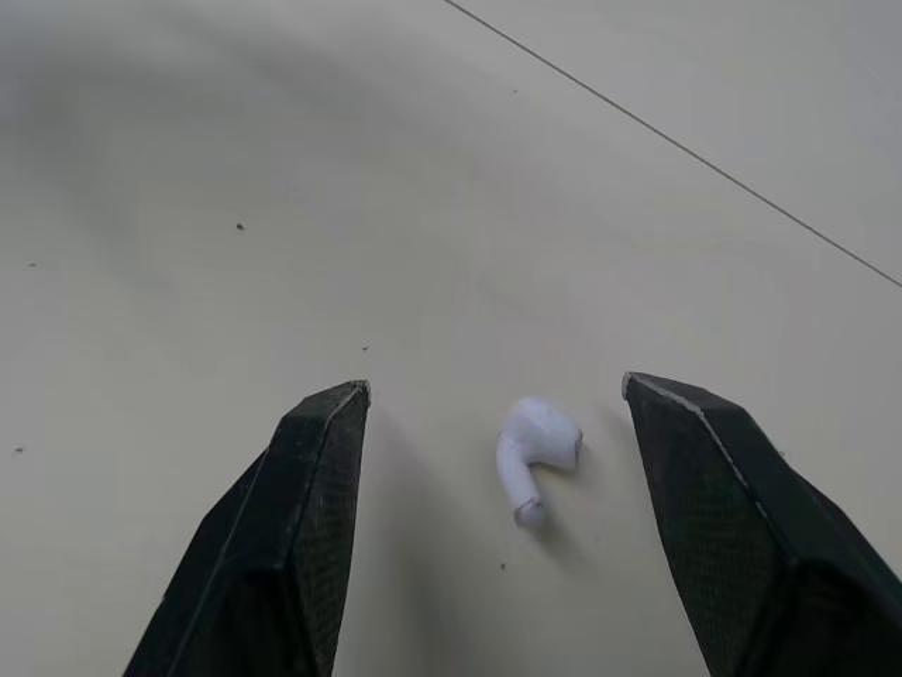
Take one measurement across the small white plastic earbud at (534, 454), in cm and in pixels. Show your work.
True size ~ 2.1 cm
Opposite edges: (509, 498), (561, 410)
Apparent size = sqrt((561 - 509)**2 + (498 - 410)**2) = 102 px
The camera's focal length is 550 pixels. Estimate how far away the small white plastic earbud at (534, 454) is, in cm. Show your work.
Distance = focal length * true size / apparent size = 550 * 2.1 / 102 = 11.3 cm
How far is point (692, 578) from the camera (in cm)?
7.5
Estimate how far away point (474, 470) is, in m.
0.110
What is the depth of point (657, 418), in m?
0.089
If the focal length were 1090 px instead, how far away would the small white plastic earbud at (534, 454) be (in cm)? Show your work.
Distance = focal length * true size / apparent size = 1090 * 2.1 / 102 = 22.4 cm
